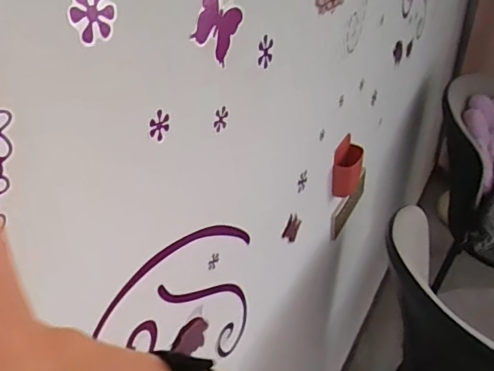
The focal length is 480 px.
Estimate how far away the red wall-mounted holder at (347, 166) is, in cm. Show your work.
Edges: (350, 134), (341, 198)
Real span: about 12.5 cm
Span in pixels = sqrt((350 - 341)^2 + (198 - 134)^2) = 65 px
Distance = focal length * real span / span in pixels = 480 * 12.5 / 65 = 92.3 cm
